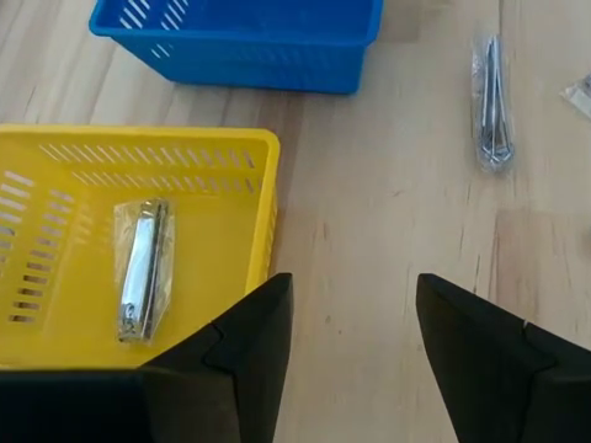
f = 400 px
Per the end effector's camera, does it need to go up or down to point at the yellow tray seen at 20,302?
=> Down.
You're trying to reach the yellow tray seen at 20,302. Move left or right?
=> Left.
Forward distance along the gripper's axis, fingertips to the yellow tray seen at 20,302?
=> ~8.6 cm.
